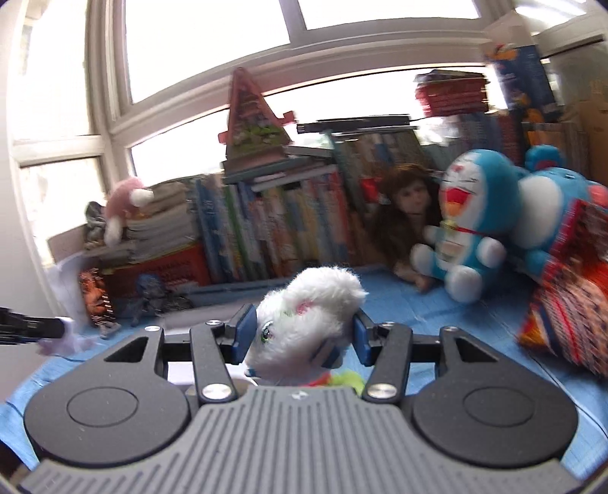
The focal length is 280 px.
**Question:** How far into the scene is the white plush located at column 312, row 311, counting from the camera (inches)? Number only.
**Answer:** 4.8

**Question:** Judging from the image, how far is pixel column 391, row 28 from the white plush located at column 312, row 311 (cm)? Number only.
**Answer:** 85.0

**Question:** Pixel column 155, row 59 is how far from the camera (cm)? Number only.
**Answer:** 77.3

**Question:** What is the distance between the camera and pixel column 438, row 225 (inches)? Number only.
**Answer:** 20.5

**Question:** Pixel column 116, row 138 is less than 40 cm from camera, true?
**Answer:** No

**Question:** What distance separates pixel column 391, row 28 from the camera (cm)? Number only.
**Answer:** 61.1

